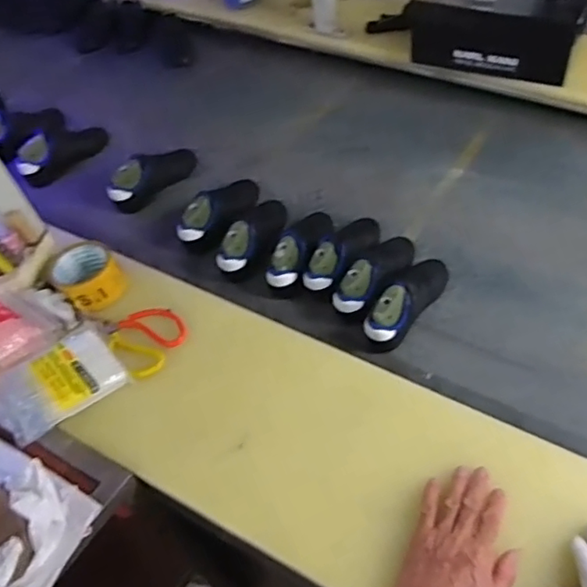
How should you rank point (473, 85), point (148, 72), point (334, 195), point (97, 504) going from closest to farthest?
point (97, 504), point (334, 195), point (473, 85), point (148, 72)

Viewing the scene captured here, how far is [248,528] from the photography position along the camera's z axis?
2.175 feet

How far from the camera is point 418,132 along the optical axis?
3.863ft

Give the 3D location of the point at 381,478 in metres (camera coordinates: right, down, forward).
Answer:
(0.108, 0.225, 0.668)

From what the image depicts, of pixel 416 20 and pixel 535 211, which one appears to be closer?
pixel 535 211

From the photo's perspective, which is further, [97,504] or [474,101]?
[474,101]

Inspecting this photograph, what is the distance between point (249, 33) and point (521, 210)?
0.876 m

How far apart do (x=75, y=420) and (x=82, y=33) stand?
1170 mm

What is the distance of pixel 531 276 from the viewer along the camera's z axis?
0.852 metres

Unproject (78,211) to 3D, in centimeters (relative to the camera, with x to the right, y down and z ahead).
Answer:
(-40.0, -15.2, 113.0)

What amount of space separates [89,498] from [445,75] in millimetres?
1074

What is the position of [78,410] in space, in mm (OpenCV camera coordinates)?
(-268, 150, 748)

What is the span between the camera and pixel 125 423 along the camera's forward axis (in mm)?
750

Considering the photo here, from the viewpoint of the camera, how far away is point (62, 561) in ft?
2.084

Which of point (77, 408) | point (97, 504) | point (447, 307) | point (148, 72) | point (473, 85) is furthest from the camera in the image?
point (148, 72)

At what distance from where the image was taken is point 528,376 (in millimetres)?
743

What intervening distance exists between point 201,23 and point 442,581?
1.442 metres

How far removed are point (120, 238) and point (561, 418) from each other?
0.804 meters

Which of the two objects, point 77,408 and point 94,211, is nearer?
point 77,408

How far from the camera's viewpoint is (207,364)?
2.550 ft

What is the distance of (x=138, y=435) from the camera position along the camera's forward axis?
737mm

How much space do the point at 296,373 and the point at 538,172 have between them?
631 mm

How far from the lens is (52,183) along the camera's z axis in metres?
1.208
